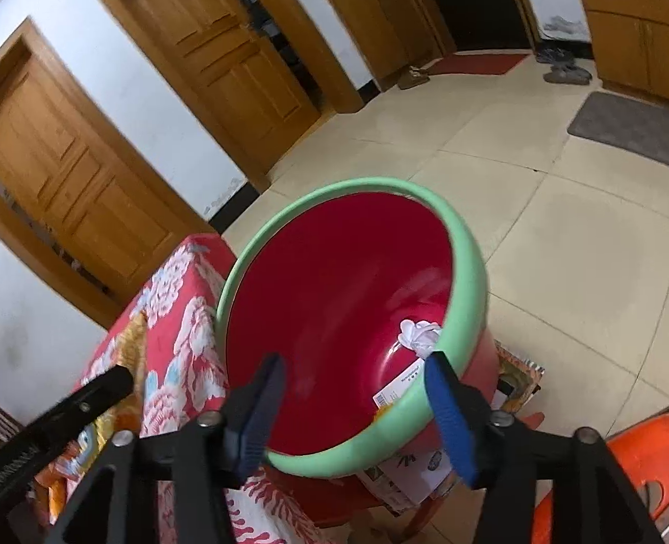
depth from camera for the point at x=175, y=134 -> Roughly 1478 mm
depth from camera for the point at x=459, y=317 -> Roughly 145 mm
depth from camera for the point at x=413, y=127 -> Roughly 1465 mm
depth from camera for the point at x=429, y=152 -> Roughly 1246 mm
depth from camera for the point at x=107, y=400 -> Roughly 129 mm
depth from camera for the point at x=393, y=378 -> Roughly 412 mm
